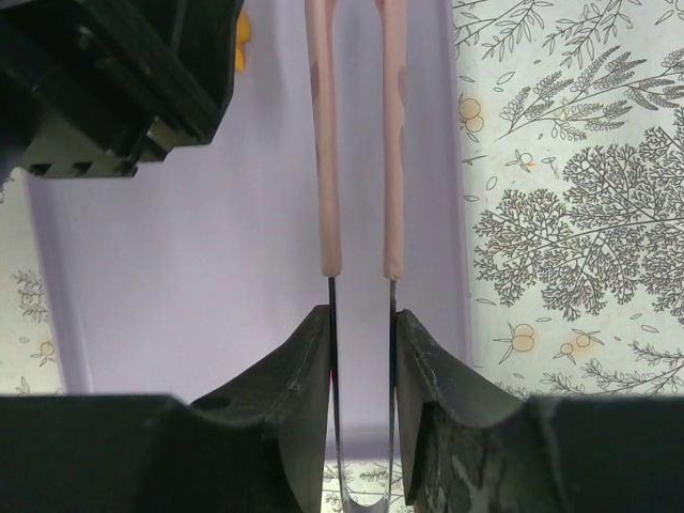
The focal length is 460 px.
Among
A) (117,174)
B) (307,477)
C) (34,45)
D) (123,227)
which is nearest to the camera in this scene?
(307,477)

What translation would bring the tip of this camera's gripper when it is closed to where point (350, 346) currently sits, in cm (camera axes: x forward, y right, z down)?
(9.6, -0.3, 2.8)

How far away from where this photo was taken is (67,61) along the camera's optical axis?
0.120m

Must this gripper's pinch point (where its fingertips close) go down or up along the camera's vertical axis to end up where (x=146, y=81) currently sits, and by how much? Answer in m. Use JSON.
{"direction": "up", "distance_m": 0.065}

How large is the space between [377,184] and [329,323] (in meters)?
0.116

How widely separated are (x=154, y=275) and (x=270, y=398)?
0.654 ft

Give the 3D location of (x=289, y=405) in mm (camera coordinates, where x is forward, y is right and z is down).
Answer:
(71, -8, 23)

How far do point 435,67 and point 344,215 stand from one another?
83mm

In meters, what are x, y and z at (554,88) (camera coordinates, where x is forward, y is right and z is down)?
(0.215, 0.101, -0.080)

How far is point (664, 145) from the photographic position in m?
0.211

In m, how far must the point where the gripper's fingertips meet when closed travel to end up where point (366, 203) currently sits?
0.096

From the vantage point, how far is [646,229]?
21.7 cm

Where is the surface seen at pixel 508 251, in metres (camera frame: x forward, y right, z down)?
(0.228, 0.084, -0.002)

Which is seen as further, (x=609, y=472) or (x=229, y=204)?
(x=229, y=204)

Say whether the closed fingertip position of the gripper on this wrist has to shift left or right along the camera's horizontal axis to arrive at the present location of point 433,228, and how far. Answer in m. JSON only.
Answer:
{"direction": "right", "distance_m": 0.038}

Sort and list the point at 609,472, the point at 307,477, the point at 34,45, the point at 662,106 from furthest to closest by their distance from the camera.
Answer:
the point at 662,106, the point at 34,45, the point at 307,477, the point at 609,472

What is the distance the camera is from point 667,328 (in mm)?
222

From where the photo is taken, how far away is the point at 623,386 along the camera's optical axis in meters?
0.229

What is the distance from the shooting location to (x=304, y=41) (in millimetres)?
227

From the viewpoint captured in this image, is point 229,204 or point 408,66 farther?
point 229,204

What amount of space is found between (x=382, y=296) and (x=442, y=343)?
3.9 cm

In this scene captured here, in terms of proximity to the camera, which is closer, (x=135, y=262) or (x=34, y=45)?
(x=34, y=45)

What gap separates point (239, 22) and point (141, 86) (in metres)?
0.125

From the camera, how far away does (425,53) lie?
0.218m

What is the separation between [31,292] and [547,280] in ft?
0.928

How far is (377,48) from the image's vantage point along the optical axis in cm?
22.1

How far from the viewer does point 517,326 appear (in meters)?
0.232
